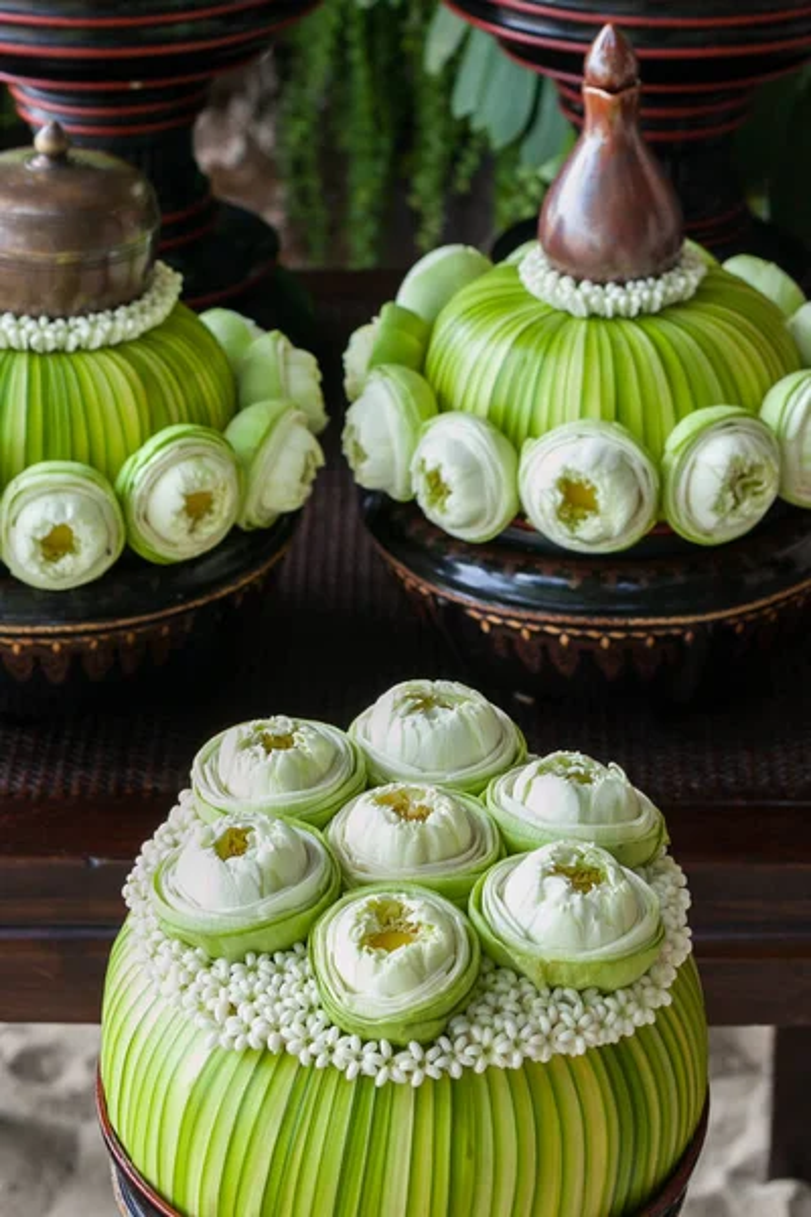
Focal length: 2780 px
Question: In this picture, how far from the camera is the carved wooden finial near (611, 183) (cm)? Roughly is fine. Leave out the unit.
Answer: 147

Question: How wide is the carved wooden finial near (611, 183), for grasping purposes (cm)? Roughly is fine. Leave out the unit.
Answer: 6

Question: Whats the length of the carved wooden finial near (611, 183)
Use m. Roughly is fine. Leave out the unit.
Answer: 0.14

